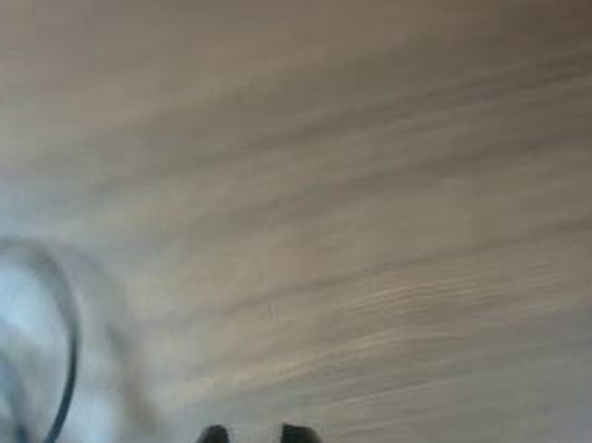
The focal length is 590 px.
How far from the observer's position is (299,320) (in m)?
0.39

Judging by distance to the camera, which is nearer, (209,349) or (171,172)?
(209,349)

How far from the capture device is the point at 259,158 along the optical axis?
416mm

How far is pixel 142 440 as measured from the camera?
0.38 m

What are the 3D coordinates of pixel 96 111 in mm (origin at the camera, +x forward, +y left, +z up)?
(437, 150, 83)

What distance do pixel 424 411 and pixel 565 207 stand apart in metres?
0.16

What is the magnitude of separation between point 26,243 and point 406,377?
282 millimetres

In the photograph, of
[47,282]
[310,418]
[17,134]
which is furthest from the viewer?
[17,134]

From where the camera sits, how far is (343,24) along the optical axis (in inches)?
17.11

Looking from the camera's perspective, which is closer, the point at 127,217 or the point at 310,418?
the point at 310,418

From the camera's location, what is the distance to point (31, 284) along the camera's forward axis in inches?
16.08

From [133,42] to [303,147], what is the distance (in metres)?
0.16

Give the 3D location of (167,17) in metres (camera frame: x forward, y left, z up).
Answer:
(0.451, 0.099, 0.157)

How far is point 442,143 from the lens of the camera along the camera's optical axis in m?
0.41

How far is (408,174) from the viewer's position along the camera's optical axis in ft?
1.32

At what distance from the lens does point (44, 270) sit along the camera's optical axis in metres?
0.41

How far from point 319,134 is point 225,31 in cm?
11.1

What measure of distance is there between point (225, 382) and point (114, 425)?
0.262ft

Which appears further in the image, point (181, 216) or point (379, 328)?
point (181, 216)

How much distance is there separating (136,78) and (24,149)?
10.1 cm

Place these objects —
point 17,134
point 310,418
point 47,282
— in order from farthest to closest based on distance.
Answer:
point 17,134, point 47,282, point 310,418

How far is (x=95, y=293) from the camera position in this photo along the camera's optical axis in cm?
40.3

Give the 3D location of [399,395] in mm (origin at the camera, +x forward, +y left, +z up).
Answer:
(368, -64, -109)
